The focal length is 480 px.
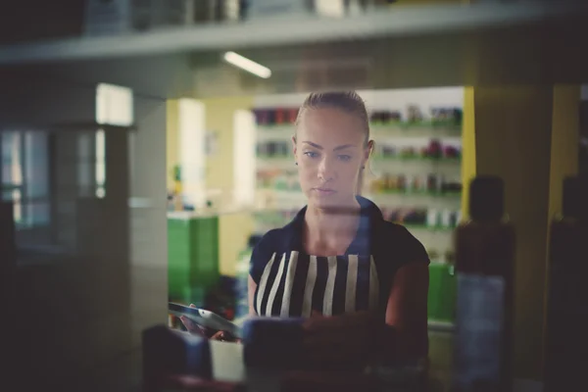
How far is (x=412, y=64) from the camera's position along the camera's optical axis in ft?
2.44

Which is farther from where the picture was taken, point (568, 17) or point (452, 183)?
point (452, 183)

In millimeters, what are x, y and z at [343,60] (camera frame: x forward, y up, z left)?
(736, 210, -76)

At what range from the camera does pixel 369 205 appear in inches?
42.1

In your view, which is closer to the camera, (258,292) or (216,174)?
(258,292)

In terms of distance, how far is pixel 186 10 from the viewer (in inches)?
28.3

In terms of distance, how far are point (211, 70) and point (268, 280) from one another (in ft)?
1.70

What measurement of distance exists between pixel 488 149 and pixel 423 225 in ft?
7.78

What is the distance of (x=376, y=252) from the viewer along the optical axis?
104cm

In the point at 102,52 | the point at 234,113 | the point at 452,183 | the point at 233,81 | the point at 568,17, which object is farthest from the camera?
the point at 452,183

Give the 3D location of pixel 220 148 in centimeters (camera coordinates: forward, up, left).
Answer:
(177, 18, 27)

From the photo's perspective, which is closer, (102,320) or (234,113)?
(102,320)

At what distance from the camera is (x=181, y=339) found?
2.43ft

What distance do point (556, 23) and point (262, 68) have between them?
433 millimetres

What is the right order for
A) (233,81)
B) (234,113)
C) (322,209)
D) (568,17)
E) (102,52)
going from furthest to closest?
(234,113), (322,209), (233,81), (102,52), (568,17)

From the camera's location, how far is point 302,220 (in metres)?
1.12

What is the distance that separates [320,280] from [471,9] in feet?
2.14

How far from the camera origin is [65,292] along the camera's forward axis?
957mm

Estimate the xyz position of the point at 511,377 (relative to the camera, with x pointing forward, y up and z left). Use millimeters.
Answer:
(586, -224, -267)

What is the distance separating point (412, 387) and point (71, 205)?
29.3 inches

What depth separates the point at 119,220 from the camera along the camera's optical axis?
103 cm

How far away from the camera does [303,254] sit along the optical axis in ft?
3.58

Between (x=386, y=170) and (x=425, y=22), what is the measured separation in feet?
10.8
